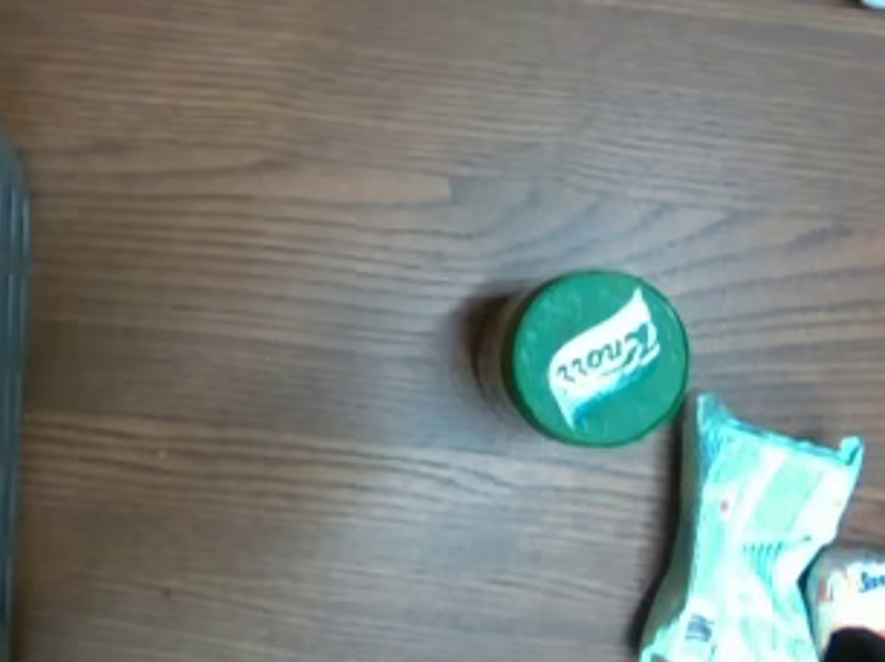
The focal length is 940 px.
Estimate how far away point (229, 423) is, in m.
0.420
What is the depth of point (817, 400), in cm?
42.8
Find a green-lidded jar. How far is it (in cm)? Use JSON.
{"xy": [582, 359], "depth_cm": 33.5}
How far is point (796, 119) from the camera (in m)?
0.433
